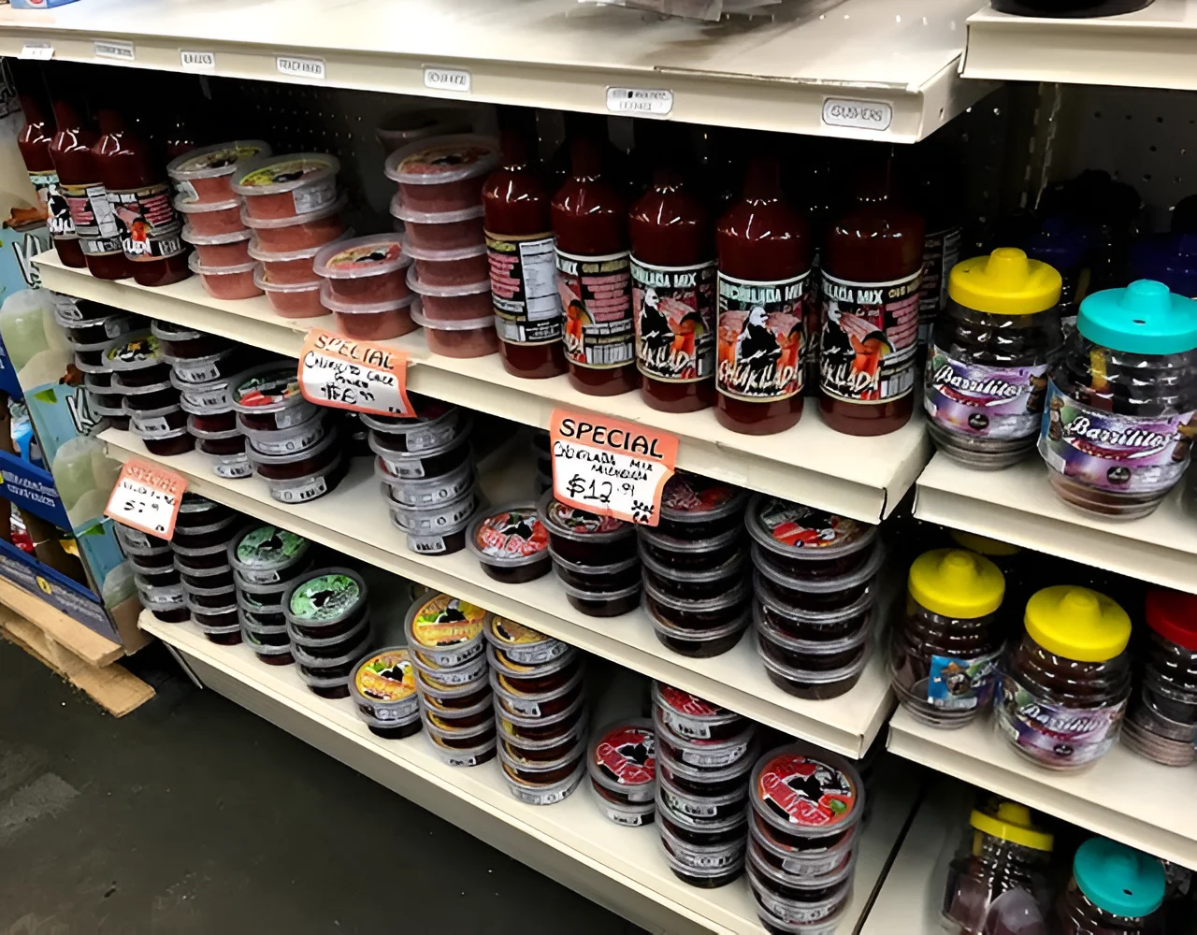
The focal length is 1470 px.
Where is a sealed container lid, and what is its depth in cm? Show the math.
Location: (804, 529)
Edge pixels: (744, 517), (872, 541)
Size in pixels = sqrt((872 - 744)^2 + (541 - 517)^2) = 130 px
True size: about 12.9 cm
Distance = focal length * true size / size in pixels = 1470 * 12.9 / 130 = 145.9 cm
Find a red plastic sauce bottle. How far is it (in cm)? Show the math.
Location: (760, 307)
Edge pixels: (757, 434), (765, 156)
Size in pixels = sqrt((765 - 757)^2 + (434 - 156)^2) = 278 px
True size: about 24.9 cm
Distance = focal length * true size / size in pixels = 1470 * 24.9 / 278 = 131.7 cm
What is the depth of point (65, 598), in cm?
244.2
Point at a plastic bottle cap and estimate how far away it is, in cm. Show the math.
Location: (1004, 282)
Edge pixels: (948, 280), (1060, 286)
Size in pixels = sqrt((1060 - 948)^2 + (286 - 280)^2) = 112 px
True size: about 9.8 cm
Distance = focal length * true size / size in pixels = 1470 * 9.8 / 112 = 128.6 cm
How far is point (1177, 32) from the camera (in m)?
1.078
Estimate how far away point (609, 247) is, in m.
1.380
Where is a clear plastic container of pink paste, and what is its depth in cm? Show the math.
Location: (226, 279)
Edge pixels: (187, 265), (261, 290)
Size in pixels = sqrt((261 - 187)^2 + (290 - 265)^2) = 78 px
True size: about 9.6 cm
Distance = focal length * true size / size in pixels = 1470 * 9.6 / 78 = 180.9 cm
